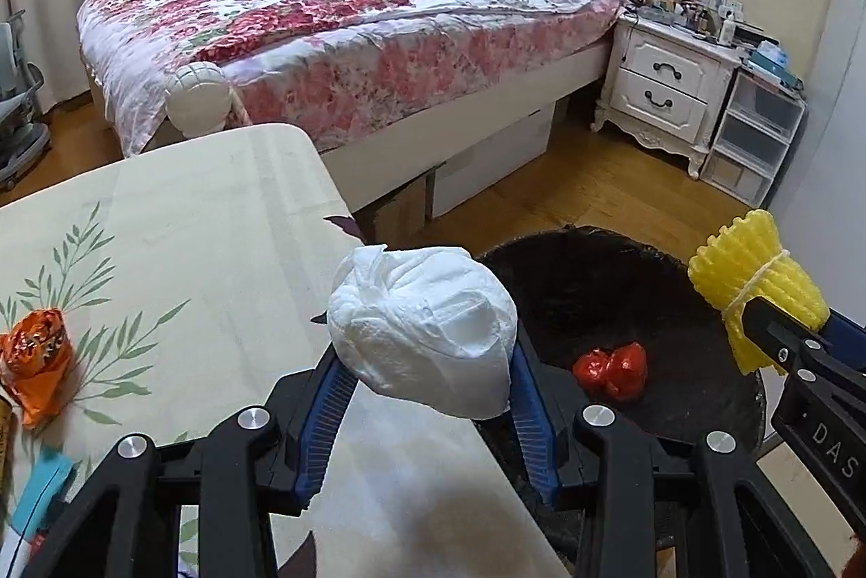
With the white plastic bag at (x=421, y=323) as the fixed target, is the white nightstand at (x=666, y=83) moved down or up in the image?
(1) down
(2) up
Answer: 1
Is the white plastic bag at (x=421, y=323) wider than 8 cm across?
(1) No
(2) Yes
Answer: 1
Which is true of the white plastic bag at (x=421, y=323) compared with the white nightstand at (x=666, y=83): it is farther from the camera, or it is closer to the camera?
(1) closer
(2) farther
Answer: 1
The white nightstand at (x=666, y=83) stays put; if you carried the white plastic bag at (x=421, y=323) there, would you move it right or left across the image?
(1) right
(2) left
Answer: 1
